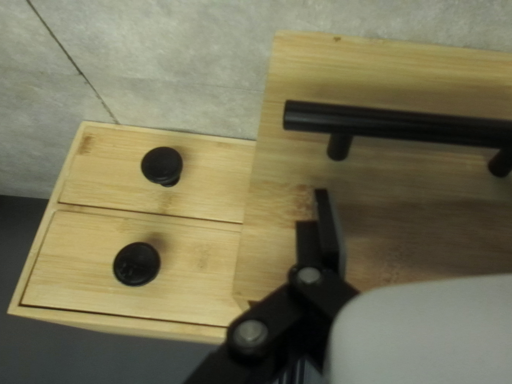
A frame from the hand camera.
For a two-finger grasp, how wide is the round black knob seen at 161,161? Answer in m. Leave out the unit.
0.031
Find the depth of the round black knob seen at 161,161. Answer in m. Leave out the unit.
0.290
From the camera, how far is the drawer seen at 107,183? Answer in m. Leave out the unit.
0.305
